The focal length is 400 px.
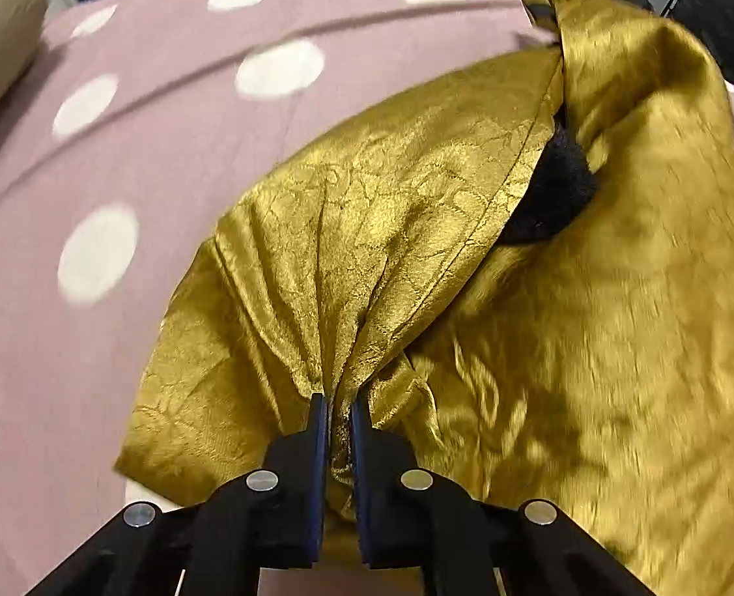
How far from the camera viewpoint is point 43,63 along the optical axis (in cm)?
32.9

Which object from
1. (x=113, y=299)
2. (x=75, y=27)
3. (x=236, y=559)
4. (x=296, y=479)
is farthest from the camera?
(x=75, y=27)

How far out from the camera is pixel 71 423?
224 millimetres

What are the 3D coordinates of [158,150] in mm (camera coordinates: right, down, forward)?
(-169, -122, 280)

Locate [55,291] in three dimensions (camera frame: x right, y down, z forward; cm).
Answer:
(-24.9, -0.5, 25.0)

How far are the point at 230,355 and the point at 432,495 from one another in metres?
0.09

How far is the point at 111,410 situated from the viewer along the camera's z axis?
0.23m

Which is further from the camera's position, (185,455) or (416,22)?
(416,22)

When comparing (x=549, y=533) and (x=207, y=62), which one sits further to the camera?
(x=207, y=62)

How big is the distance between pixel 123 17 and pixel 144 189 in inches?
12.33

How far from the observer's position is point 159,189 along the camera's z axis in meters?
0.27

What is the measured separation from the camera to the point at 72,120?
0.30 meters

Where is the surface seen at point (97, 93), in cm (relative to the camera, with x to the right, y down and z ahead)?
(-27.5, -21.4, 30.5)

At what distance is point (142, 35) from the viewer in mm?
329

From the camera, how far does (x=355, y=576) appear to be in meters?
0.20

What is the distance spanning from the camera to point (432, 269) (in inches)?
5.00

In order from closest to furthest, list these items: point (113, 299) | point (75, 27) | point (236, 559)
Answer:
point (236, 559), point (113, 299), point (75, 27)

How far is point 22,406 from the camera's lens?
22.4 centimetres

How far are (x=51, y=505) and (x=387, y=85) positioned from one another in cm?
42.8

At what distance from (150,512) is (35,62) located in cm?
61.0

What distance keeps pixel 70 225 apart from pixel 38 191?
0.07m

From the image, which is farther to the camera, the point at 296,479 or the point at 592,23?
the point at 592,23

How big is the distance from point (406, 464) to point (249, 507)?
1.41 inches
